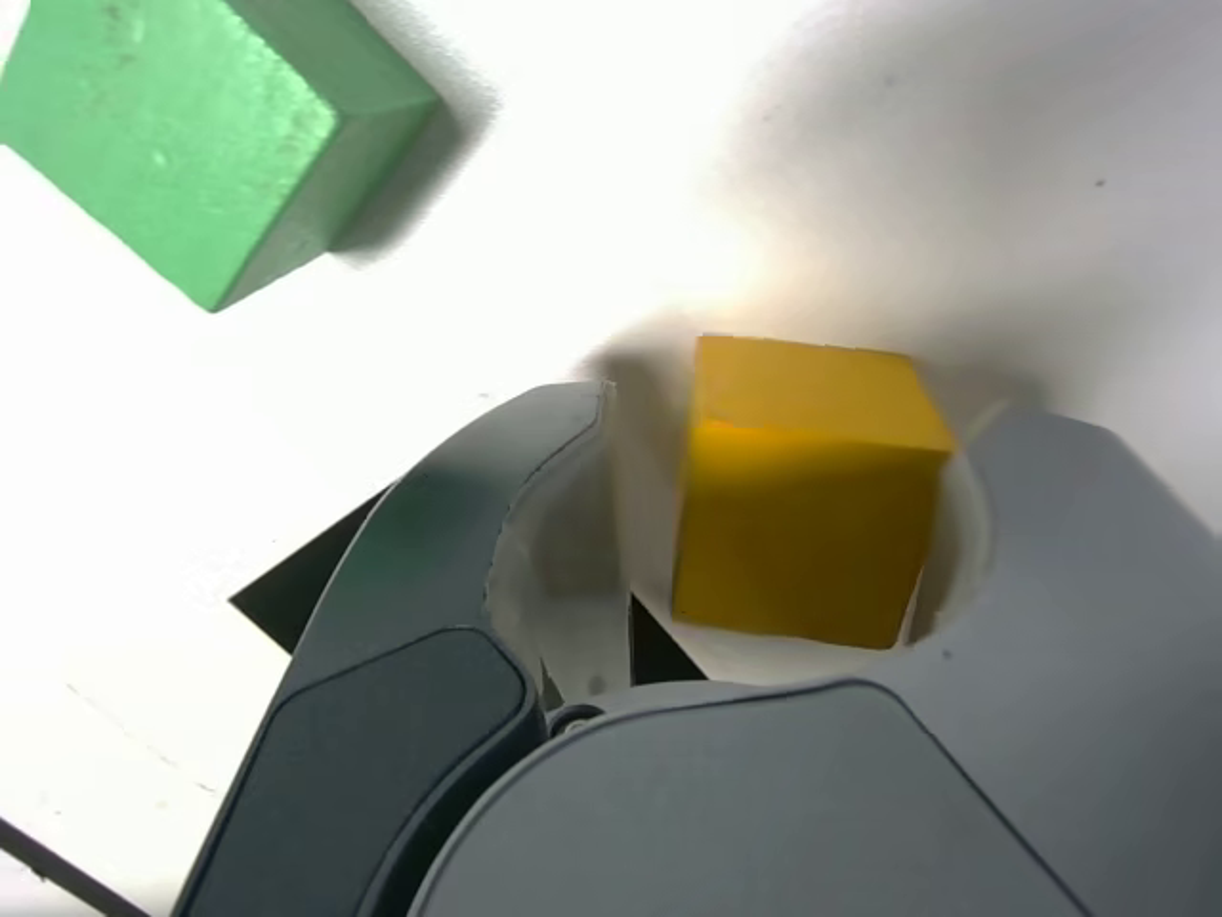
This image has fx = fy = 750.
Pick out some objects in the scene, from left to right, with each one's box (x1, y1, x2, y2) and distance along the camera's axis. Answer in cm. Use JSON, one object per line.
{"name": "green block", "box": [0, 0, 437, 311], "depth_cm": 10.3}
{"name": "yellow cube", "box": [672, 336, 955, 650], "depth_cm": 10.5}

